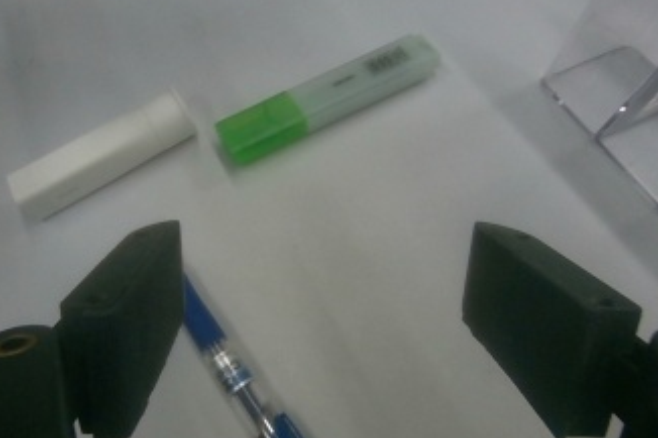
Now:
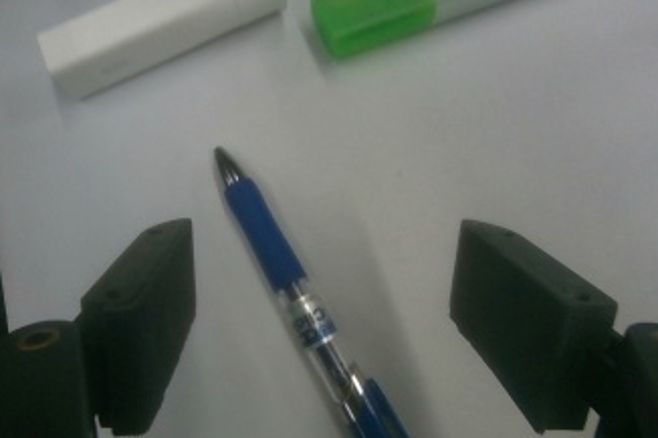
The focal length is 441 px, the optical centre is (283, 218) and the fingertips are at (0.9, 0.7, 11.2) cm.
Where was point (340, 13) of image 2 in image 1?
[235, 133]
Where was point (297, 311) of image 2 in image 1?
[218, 365]
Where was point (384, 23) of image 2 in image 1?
[269, 137]
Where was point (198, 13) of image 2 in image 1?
[129, 146]
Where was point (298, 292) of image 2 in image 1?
[219, 349]
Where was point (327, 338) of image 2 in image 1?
[243, 382]
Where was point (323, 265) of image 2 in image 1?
[241, 325]
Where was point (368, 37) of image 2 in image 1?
[259, 148]
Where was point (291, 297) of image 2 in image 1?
[212, 354]
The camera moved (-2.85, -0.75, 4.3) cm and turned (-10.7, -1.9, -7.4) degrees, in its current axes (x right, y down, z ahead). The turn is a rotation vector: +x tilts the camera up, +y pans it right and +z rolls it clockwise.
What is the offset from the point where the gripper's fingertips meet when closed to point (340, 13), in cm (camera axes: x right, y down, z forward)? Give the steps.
Match in image 1: (235, 133)
Lens distortion: small
Without the rotation = (235, 133) rotated by (10.7, 1.9, 7.4) degrees = (265, 39)
Shift in x = 265 - 340 = -75 px
Pixels from centre = 265 - 283 = -18 px
Depth = (focal length * move right - pixels from centre * move ahead) / shift = (441 * (-2.85) - (-18) * 4.3) / (-75) = (-1256.85 - (-77.4)) / (-75) = -1179.45 / (-75) = 15.7 cm
Right of the camera = (x - centre x) * depth / focal length = (340 - 283) * 15.7 / 441 = 2.0 cm
Down from the camera = (y - centre y) * depth / focal length = (13 - 218) * 15.7 / 441 = -7.3 cm
Offset = (right, down, depth) - fingertips = (2.0, -7.3, 15.7) - (0.9, 0.7, 11.2) = (1.1, -8.0, 4.5) cm
Is that point where the fingertips would close? no
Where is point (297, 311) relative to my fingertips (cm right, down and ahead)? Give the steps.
Match in image 1: (218, 365)
Lens distortion: small
Without the rotation = (218, 365) rotated by (10.7, 1.9, 7.4) degrees = (223, 270)
Shift in x = 223 - 297 = -74 px
Pixels from centre = 223 - 283 = -60 px
Depth = (focal length * move right - pixels from centre * move ahead) / shift = (441 * (-2.85) - (-60) * 4.3) / (-74) = (-1256.85 - (-258)) / (-74) = -998.85 / (-74) = 13.5 cm
Right of the camera = (x - centre x) * depth / focal length = (297 - 283) * 13.5 / 441 = 0.4 cm
Down from the camera = (y - centre y) * depth / focal length = (311 - 218) * 13.5 / 441 = 2.8 cm
Offset = (right, down, depth) - fingertips = (0.4, 2.8, 13.5) - (0.9, 0.7, 11.2) = (-0.5, 2.1, 2.3) cm
Is that point where the fingertips would close? no
